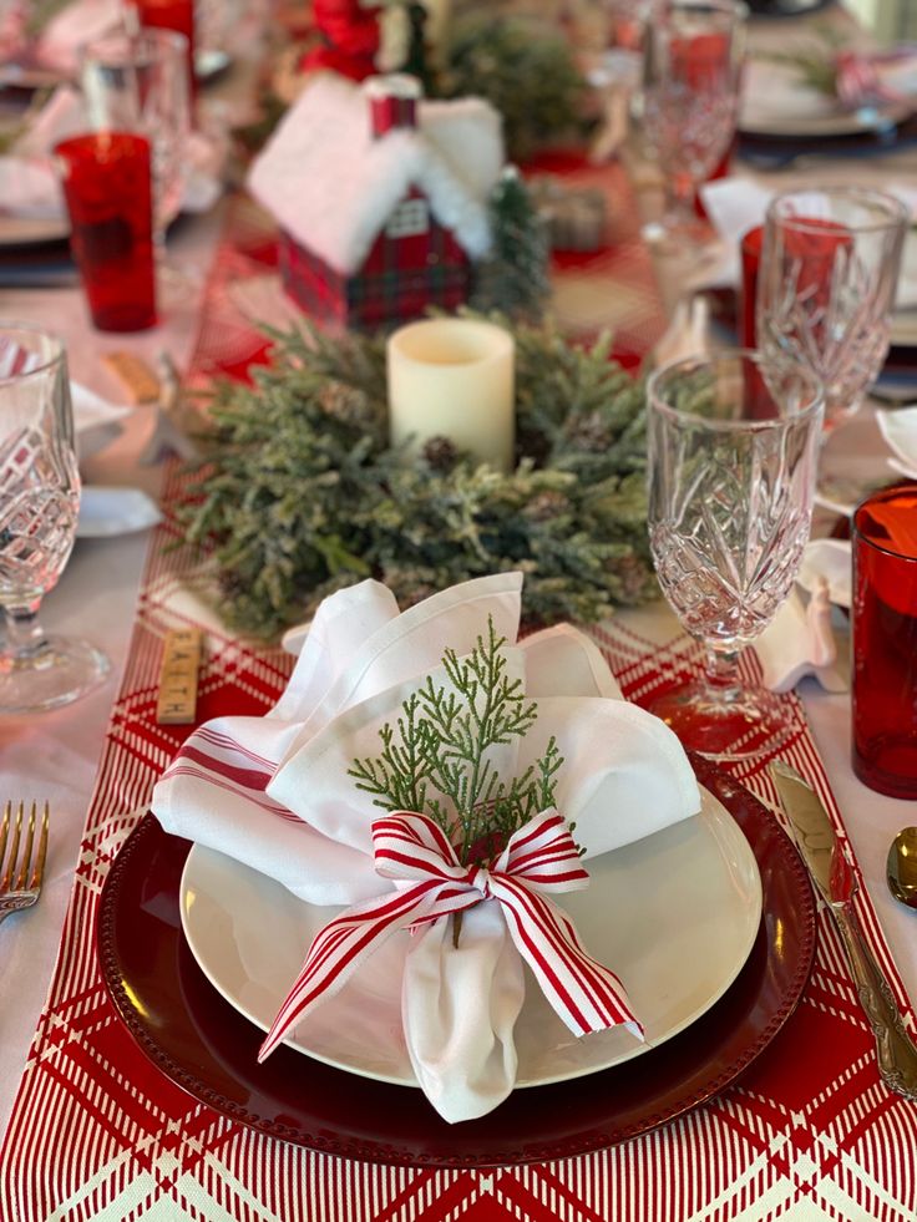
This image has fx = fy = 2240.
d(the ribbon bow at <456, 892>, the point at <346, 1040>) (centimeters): 8
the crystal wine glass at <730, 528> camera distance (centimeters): 119
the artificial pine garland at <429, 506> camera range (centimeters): 135
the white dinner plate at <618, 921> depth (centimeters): 102
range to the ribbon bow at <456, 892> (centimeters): 98
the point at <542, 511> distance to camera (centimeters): 134
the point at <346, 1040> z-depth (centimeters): 95
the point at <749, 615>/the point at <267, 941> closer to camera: point at <267, 941>
